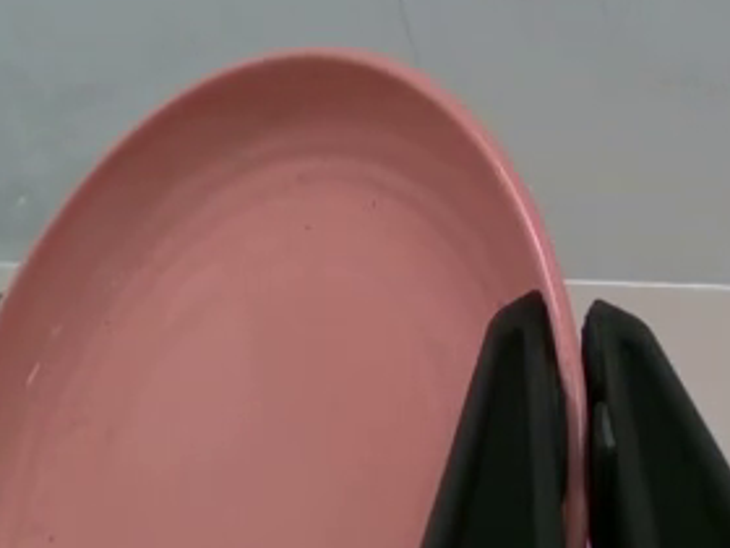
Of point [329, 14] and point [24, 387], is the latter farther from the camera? no
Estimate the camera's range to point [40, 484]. around 18.9 cm
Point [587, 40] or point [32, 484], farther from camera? point [587, 40]
